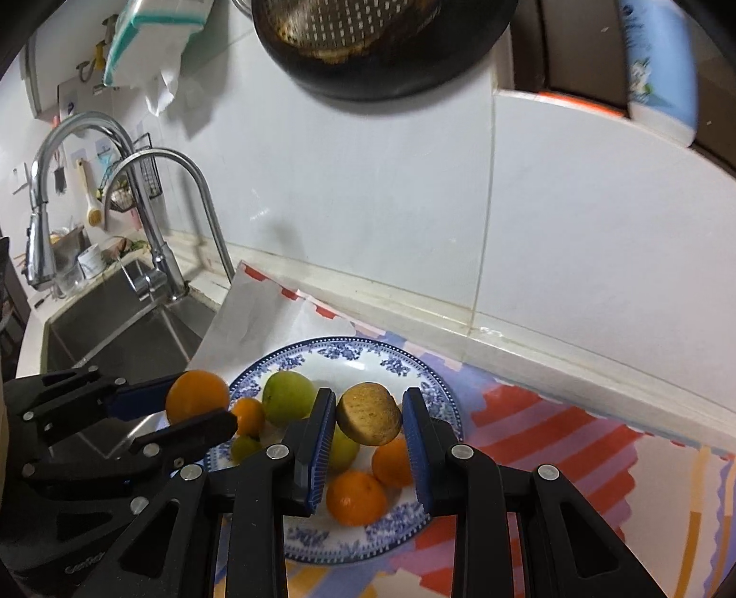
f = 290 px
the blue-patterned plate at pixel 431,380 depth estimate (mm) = 258
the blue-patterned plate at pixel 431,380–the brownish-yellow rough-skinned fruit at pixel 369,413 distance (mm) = 156
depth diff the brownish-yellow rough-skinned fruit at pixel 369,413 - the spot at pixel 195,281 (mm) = -375
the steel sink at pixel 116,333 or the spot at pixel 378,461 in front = spot at pixel 378,461
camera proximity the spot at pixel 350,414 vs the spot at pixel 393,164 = spot at pixel 350,414
